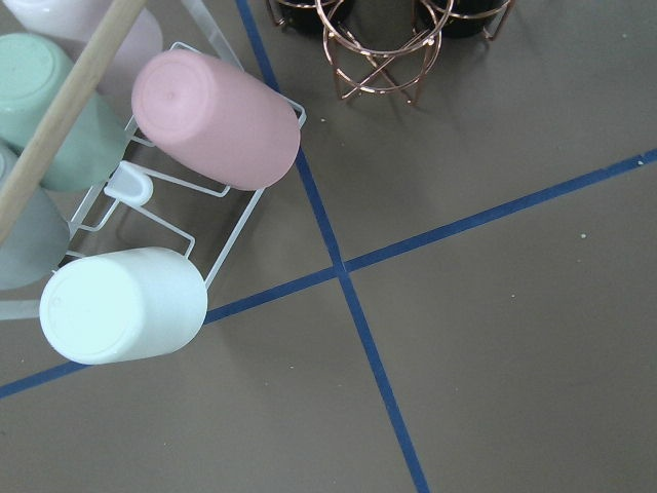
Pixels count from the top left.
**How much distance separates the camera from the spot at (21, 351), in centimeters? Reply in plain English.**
The distance from the camera to the spot at (21, 351) is 42 cm.

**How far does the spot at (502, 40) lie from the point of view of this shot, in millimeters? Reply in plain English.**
The camera sees the spot at (502, 40) at a depth of 406 mm.

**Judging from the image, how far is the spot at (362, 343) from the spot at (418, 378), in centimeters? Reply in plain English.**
The estimated distance from the spot at (418, 378) to the spot at (362, 343) is 5 cm.

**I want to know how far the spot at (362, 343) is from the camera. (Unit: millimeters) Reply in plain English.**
The z-distance from the camera to the spot at (362, 343) is 396 mm.

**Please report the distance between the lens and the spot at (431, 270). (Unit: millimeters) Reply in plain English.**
From the lens, the spot at (431, 270) is about 396 mm away.

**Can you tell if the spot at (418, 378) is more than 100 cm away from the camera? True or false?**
False

